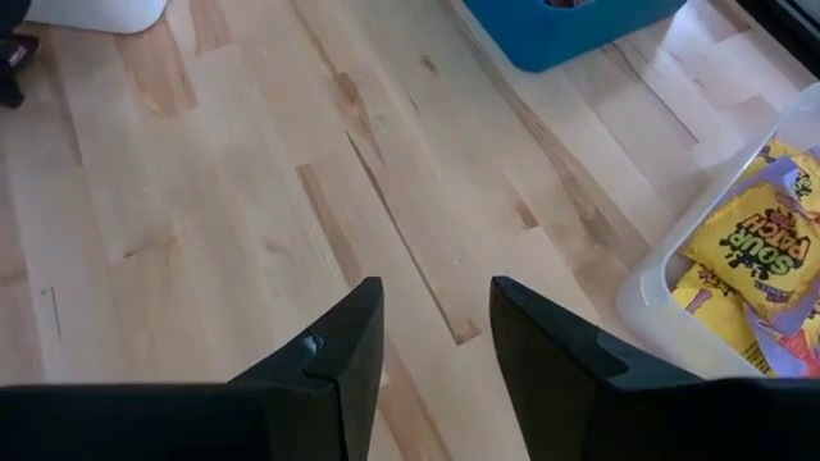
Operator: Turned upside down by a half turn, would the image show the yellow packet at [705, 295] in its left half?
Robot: yes
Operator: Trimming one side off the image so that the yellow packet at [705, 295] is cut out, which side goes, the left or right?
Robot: right
